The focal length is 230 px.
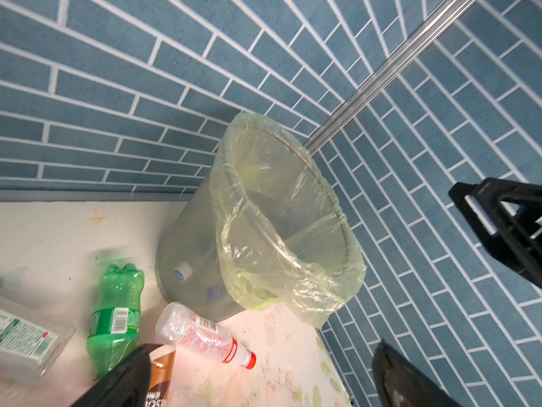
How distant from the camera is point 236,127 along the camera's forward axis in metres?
0.325

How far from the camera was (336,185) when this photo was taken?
2.272 ft

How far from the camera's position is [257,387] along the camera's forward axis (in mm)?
442

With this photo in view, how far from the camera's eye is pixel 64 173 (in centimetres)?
38.5

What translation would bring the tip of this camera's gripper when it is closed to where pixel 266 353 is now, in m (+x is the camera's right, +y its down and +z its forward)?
(-0.006, 0.263, 0.409)

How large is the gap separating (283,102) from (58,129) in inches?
15.74

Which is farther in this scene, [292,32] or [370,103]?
[370,103]

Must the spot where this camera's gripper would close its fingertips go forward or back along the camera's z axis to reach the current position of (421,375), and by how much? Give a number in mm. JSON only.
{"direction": "back", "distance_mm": 18}

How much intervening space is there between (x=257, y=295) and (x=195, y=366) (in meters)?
0.209

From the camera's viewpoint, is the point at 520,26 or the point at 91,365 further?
the point at 520,26

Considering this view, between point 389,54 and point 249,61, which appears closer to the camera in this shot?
point 249,61

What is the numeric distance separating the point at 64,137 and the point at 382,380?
0.461 metres

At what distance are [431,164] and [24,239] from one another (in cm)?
78.7

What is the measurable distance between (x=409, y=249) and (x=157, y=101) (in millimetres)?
623

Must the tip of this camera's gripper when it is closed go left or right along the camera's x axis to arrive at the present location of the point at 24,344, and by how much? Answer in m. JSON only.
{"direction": "left", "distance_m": 0.265}

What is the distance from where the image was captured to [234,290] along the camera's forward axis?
1.002 feet

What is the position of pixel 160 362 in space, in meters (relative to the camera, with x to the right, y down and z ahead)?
(-0.156, 0.208, 0.298)

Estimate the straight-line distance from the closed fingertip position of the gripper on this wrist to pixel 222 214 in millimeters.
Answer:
181

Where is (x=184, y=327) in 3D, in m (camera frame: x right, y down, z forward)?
(-0.141, 0.188, 0.351)

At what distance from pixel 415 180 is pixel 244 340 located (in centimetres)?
53.1

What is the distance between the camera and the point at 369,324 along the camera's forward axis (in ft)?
2.082

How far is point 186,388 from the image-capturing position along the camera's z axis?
35.5 cm

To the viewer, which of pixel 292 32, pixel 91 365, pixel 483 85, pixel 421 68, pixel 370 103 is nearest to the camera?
pixel 91 365

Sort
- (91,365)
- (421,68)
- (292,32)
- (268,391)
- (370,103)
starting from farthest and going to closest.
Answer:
(370,103)
(421,68)
(268,391)
(292,32)
(91,365)

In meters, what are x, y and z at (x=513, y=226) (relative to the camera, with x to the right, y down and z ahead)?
(0.169, 0.015, 0.167)

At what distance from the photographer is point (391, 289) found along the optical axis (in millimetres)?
601

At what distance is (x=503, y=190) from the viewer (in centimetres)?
17.0
